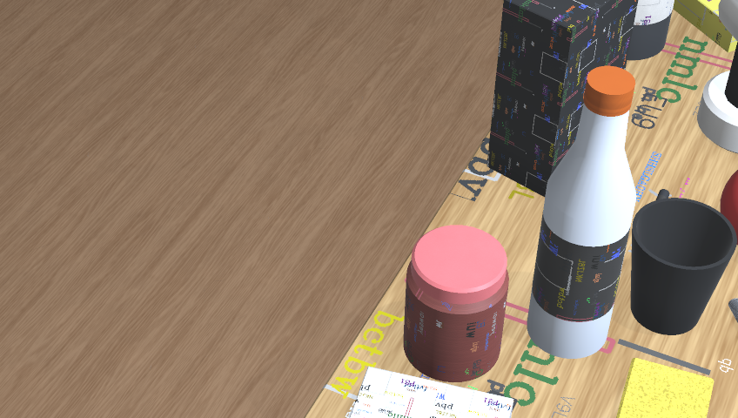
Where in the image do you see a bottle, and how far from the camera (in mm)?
(585, 225), 840 mm

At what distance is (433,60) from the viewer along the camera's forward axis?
253.2 centimetres

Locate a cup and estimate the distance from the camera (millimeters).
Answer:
(680, 242), 957 millimeters

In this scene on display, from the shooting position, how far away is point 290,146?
2333 mm

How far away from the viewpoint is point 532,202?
1.05m

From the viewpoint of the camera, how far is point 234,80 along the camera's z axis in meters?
2.48

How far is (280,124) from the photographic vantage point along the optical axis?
238.0 centimetres

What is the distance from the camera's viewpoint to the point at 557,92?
3.228ft

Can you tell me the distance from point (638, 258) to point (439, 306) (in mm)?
158

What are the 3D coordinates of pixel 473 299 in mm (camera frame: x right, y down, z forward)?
(70, 60, 852)

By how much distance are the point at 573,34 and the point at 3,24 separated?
6.232 feet

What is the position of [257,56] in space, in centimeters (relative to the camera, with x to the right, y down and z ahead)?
(-22.2, -30.3, 253.5)

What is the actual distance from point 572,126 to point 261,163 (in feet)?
4.33

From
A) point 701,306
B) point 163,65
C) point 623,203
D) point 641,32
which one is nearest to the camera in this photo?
point 623,203

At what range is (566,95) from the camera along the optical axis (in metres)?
0.99

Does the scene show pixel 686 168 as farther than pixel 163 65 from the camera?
No

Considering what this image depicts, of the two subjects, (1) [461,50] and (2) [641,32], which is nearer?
(2) [641,32]

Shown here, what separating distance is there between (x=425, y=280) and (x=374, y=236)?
51.60 inches

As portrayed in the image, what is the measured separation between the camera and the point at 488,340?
2.909ft
